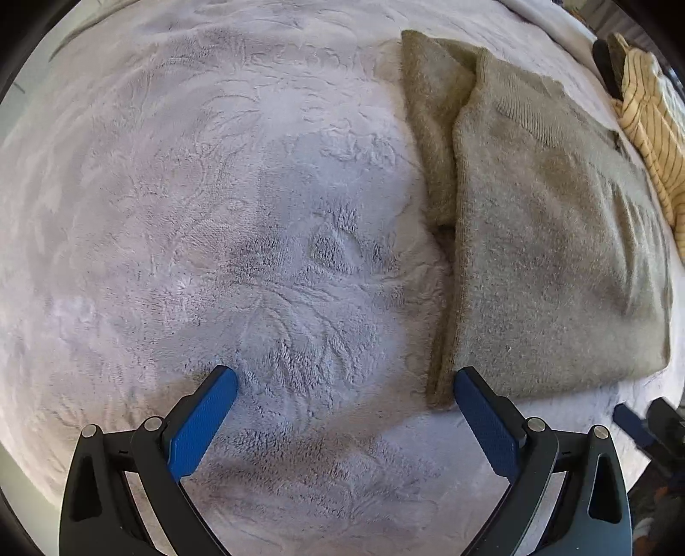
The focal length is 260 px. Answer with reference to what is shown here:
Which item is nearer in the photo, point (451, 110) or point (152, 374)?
point (152, 374)

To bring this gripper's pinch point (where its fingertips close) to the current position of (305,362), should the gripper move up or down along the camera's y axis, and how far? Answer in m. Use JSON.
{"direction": "down", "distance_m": 0.038}

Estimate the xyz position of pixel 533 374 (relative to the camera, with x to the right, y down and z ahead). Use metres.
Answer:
(0.273, 0.120, 0.292)

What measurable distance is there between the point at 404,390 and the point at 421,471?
0.12 meters

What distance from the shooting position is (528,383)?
0.29m

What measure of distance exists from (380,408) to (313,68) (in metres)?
0.47

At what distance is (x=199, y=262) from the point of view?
0.25 m

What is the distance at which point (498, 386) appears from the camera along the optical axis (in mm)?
281

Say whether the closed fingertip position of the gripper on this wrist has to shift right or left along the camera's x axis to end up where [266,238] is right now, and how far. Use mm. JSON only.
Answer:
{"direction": "left", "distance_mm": 79}

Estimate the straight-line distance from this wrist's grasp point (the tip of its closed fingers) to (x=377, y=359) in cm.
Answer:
15.8

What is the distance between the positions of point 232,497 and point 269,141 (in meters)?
0.43

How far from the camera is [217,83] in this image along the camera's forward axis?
0.814 feet

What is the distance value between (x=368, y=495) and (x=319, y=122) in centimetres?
47.5

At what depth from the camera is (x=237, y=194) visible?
0.26 m

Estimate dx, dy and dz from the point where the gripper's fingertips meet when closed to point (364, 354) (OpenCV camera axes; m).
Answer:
(0.024, 0.033, 0.145)

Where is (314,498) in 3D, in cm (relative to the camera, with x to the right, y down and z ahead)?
(-3.3, 25.4, 24.7)

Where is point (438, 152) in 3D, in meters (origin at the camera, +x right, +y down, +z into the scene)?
(0.129, -0.185, 0.303)

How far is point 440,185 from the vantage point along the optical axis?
302 millimetres

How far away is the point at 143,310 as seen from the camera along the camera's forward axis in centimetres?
23.0

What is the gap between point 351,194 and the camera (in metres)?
0.29

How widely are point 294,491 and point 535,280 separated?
412 mm

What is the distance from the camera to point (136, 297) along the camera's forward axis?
22.8 centimetres

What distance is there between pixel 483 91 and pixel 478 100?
0.096ft
